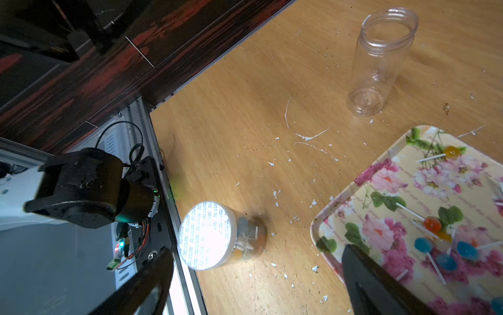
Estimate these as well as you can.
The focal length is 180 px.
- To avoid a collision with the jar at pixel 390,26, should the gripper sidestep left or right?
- left
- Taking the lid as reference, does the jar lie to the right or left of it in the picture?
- right
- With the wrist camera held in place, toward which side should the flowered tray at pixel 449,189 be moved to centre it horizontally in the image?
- left
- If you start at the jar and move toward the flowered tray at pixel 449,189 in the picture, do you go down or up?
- down
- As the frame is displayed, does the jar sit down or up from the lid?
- up
